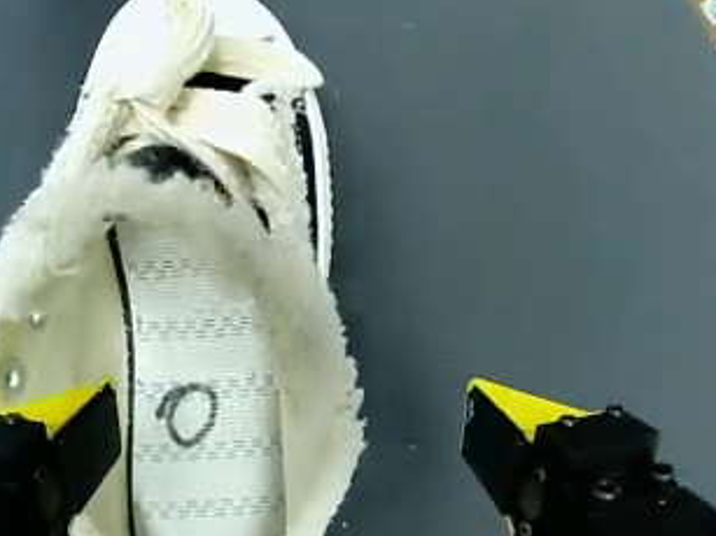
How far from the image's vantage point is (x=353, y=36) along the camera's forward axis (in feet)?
0.733

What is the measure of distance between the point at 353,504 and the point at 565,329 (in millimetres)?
131

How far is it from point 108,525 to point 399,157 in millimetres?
194

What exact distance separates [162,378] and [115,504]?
52 mm

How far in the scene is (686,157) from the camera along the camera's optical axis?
0.279 metres

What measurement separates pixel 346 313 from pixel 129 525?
124 mm

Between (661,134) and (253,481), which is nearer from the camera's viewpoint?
(253,481)

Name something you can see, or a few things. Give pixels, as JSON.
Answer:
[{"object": "tongue", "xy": [206, 122]}]

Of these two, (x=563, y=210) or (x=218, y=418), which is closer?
(x=218, y=418)

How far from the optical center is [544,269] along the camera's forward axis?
0.234m

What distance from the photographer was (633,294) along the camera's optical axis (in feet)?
0.816

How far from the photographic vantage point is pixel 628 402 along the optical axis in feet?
0.790

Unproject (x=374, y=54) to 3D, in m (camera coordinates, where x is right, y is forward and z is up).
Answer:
(0.010, 0.225, 0.104)

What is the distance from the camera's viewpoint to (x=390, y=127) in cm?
22.2

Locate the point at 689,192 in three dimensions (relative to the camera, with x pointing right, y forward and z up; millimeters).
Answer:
(226, 274, 41)

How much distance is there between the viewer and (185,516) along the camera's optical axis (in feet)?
0.531

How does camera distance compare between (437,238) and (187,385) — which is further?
(437,238)

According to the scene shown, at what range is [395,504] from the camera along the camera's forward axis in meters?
0.203
